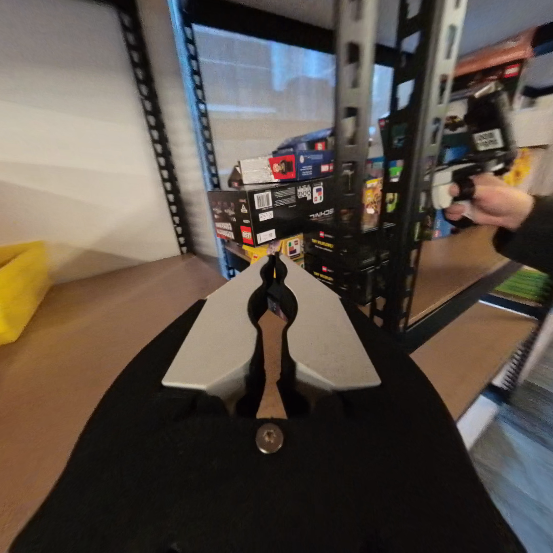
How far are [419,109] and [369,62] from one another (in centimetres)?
8.9

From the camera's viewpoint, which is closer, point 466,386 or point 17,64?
point 17,64

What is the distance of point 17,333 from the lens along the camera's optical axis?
0.357 metres

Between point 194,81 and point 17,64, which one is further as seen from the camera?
point 194,81

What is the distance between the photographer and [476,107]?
1.178ft

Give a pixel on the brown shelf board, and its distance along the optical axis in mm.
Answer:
[90, 335], 352 mm

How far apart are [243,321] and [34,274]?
1.982 feet

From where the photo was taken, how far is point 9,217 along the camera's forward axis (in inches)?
19.44

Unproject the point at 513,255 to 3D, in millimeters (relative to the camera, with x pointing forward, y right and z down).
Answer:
(372, 379, -33)

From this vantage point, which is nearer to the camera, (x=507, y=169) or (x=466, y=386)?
(x=507, y=169)

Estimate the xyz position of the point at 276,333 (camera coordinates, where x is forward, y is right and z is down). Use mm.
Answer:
(316, 0, 78)

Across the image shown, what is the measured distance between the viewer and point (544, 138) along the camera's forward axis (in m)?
0.638

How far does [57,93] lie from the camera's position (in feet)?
1.564

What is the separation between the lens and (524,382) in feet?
4.951

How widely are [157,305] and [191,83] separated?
0.562 metres

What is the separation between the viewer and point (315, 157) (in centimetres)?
40.8

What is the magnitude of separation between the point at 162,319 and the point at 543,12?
1427 millimetres

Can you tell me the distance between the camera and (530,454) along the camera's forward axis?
1.151m
